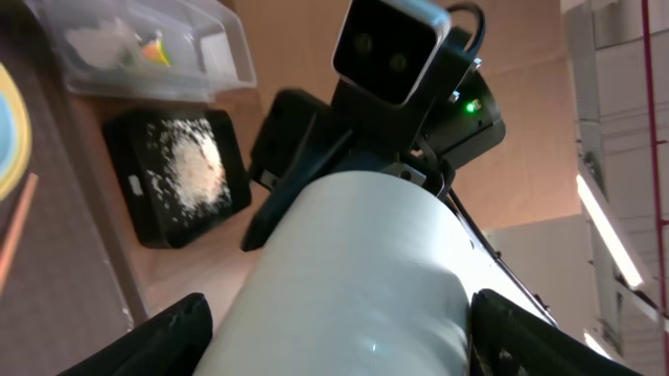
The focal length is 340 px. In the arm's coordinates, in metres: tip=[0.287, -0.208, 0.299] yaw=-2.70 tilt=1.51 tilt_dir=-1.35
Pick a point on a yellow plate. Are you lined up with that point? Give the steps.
Yellow plate: at (13, 168)
Where the gripper would land if lowered straight down: left of the image
Offset right in the image ≈ 0.000 m
Offset up in the image ≈ 0.162 m
Image right, in the arm's axes = (cos(yaw), sin(yaw)) = (cos(-2.70), sin(-2.70)) = (-0.904, -0.427)
Image up, in the arm's axes = (-sin(yaw), cos(yaw)) = (0.427, -0.904)
Move = offset right * image right + offset up * image up = 0.000 * (-0.904, -0.427) + 0.162 * (0.427, -0.904) = (0.069, -0.146) m
Target = tip + move = (0.287, -0.208) + (0.069, -0.146) = (0.356, -0.354) m
Length of the move = sqrt(0.069^2 + (-0.146)^2) = 0.161 m
Lined up (within 0.02 m)? 0.161 >= 0.02, so no
